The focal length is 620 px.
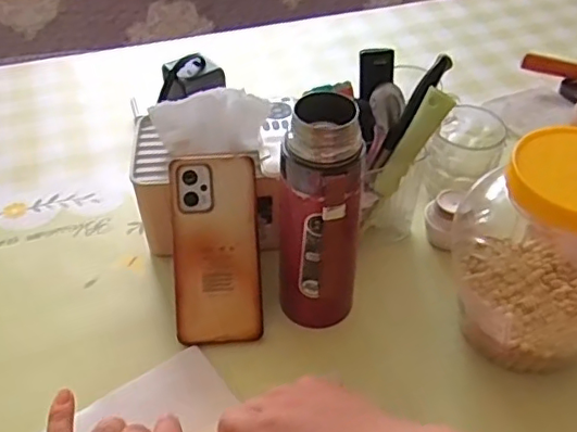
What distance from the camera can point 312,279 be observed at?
1.697 ft

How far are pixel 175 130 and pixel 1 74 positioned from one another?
449 mm

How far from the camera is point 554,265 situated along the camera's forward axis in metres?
0.56

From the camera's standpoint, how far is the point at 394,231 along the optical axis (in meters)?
0.66

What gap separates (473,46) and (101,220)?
60.1cm

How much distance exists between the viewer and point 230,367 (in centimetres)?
54.3

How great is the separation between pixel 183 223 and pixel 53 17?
36.09 inches

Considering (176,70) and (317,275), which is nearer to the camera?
(317,275)

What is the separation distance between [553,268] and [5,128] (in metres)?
0.66

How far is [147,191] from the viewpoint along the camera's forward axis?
1.902 feet

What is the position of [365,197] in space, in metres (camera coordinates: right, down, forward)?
(0.074, -0.018, 0.599)

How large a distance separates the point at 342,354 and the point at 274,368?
61 mm

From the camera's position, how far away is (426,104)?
571 millimetres

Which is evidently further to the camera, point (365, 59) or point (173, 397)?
point (365, 59)

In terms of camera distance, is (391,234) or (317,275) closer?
(317,275)

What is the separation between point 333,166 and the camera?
0.45 meters

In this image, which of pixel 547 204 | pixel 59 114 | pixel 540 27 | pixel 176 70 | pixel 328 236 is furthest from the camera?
pixel 540 27

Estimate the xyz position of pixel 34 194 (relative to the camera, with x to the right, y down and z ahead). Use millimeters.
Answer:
(-285, -24, 699)

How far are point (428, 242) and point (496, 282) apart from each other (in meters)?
0.11

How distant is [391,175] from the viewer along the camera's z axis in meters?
0.59

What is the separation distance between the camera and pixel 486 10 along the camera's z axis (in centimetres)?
100.8

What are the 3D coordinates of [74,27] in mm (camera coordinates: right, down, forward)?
(-443, -390, 1291)

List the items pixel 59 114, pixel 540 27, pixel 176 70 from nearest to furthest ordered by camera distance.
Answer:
1. pixel 176 70
2. pixel 59 114
3. pixel 540 27
